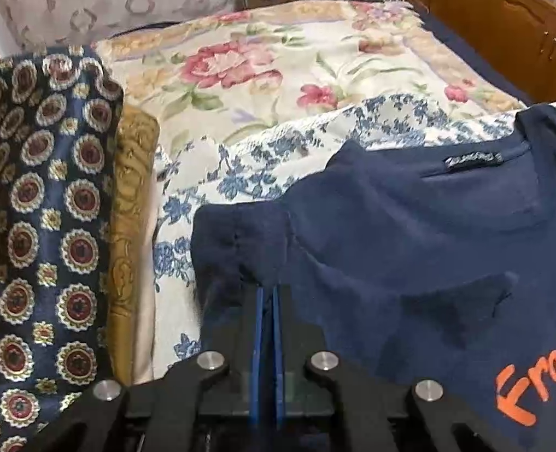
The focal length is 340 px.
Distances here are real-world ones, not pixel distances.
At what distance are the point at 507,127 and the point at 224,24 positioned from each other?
1.028 meters

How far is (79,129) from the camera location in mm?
118

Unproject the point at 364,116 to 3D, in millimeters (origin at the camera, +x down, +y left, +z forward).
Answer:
(-207, -166, 601)

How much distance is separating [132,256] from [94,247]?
2.9cm

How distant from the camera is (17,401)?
7.2 centimetres

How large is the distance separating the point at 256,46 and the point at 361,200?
0.875m

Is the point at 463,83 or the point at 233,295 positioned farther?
the point at 463,83

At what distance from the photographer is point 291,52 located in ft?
2.814

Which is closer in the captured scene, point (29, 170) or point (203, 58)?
point (29, 170)

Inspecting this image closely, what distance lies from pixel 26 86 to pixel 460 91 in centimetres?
92.0

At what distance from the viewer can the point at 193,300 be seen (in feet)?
0.577

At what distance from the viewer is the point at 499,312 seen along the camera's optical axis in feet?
0.493

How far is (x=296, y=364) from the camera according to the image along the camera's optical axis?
0.079m

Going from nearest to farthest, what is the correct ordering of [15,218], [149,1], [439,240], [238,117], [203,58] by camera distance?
1. [15,218]
2. [439,240]
3. [238,117]
4. [203,58]
5. [149,1]

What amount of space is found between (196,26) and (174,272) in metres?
1.094

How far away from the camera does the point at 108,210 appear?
0.127 m

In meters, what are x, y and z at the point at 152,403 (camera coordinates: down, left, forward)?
(0.041, 0.028, 0.065)

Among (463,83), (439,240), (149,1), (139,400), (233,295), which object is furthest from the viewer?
(149,1)

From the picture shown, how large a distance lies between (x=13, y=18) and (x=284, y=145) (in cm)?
186.2

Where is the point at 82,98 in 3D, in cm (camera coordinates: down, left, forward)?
(-5.6, 8.7, 12.2)

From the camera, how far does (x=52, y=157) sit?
108 millimetres

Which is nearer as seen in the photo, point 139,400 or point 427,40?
point 139,400

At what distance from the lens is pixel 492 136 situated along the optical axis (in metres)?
0.241
